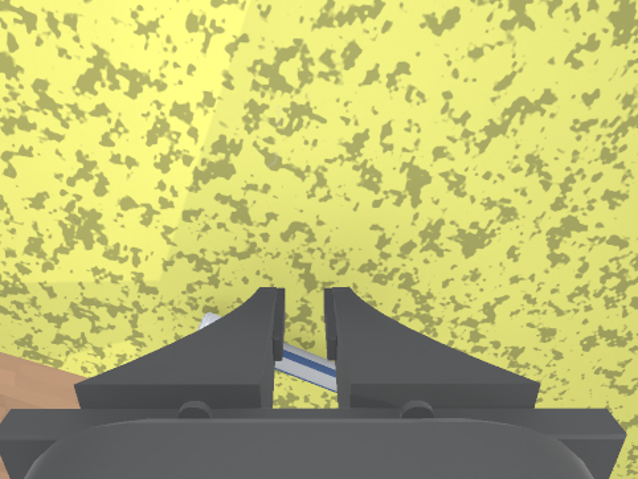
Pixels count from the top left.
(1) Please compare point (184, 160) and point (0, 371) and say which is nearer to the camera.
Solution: Point (184, 160)
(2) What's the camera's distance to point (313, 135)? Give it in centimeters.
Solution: About 10.6 cm
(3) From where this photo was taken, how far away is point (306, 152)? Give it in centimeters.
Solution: About 10.8 cm
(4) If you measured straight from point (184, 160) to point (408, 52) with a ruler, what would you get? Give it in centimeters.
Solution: About 5.9 cm
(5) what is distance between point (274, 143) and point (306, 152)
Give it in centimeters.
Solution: About 0.8 cm
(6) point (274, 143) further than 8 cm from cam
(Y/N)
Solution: Y
